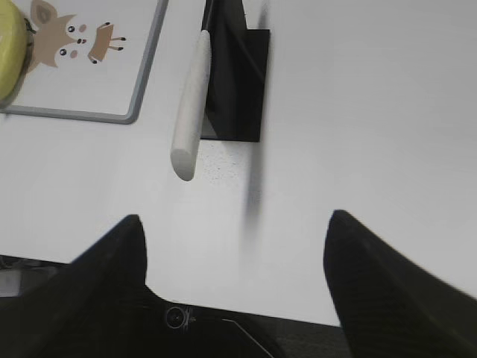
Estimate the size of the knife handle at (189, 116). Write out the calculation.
Physical span ≈ 13.5 cm
Edge pixels: (179, 177), (205, 30)
Span in the image = √((205 − 179)² + (177 − 30)²) = 149 px
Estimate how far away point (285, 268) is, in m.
0.385
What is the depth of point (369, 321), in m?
0.088
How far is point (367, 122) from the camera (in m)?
0.421
